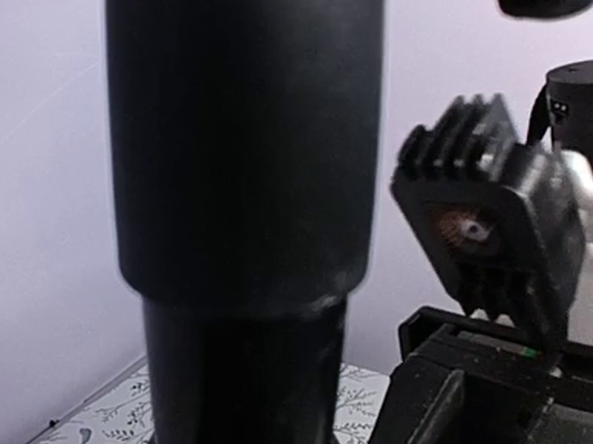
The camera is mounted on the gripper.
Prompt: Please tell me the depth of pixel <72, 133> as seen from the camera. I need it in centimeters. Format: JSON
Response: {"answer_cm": 47}

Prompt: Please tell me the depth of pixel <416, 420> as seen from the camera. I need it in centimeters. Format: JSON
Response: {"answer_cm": 14}

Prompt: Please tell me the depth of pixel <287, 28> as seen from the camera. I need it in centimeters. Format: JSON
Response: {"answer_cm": 4}

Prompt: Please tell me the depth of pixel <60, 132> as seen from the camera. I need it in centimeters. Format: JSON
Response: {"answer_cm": 46}

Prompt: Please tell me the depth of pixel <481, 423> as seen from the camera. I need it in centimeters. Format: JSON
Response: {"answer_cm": 14}

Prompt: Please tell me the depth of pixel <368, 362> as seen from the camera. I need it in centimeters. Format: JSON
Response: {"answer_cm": 69}

